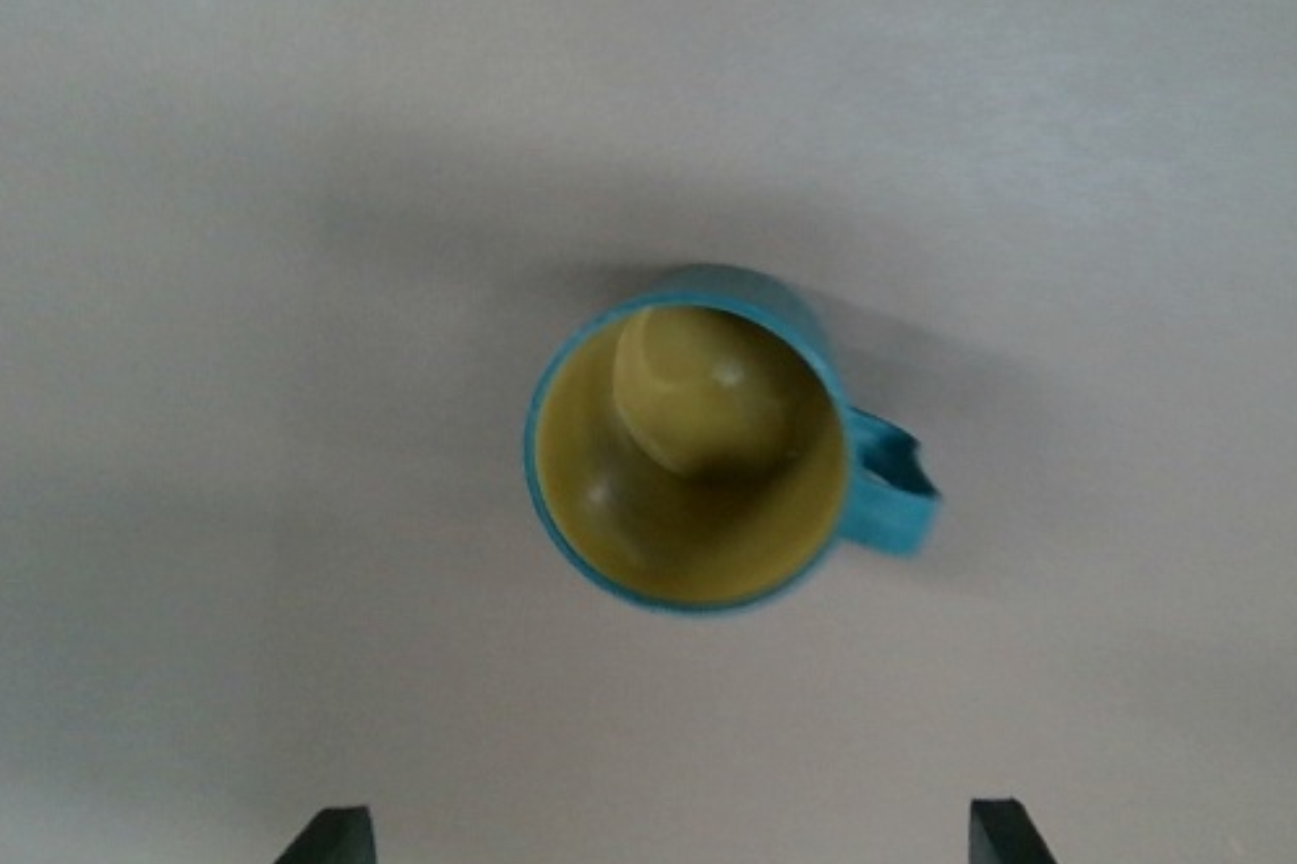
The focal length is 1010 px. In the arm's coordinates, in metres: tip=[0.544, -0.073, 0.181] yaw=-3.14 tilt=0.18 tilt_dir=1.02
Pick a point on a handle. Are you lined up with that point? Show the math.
Handle: pixel (893, 499)
Where the gripper would land: (749, 502)
Gap right in the image ≈ 0.043 m
Gap up in the image ≈ 0.013 m
Image right, in the arm's axes = (cos(yaw), sin(yaw)) = (cos(-3.14), sin(-3.14)) = (-1.000, -0.002)
Image up, in the arm's axes = (-sin(yaw), cos(yaw)) = (0.002, -1.000)
Move = gap right × image right + gap up × image up = 0.043 × (-1.000, -0.002) + 0.013 × (0.002, -1.000) = (-0.043, -0.013) m
Target = tip + move = (0.544, -0.073) + (-0.043, -0.013) = (0.501, -0.086) m
Distance to move = √((-0.043)² + (-0.013)²) = 0.045 m
Lined up (within 0.02 m)? 0.045 ≥ 0.02, so no
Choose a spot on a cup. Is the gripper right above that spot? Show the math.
Cup: pixel (700, 455)
Where the gripper would land: (749, 502)
Gap right in the image ≈ -0.017 m
Gap up in the image ≈ 0.013 m
Image right, in the arm's axes = (cos(yaw), sin(yaw)) = (cos(-3.14), sin(-3.14)) = (-1.000, -0.002)
Image up, in the arm's axes = (-sin(yaw), cos(yaw)) = (0.002, -1.000)
Move = gap right × image right + gap up × image up = -0.017 × (-1.000, -0.002) + 0.013 × (0.002, -1.000) = (0.017, -0.013) m
Target = tip + move = (0.544, -0.073) + (0.017, -0.013) = (0.561, -0.086) m
Distance to move = √(0.017² + (-0.013)²) = 0.021 m
Lined up (within 0.02 m)? 0.021 ≥ 0.02, so no
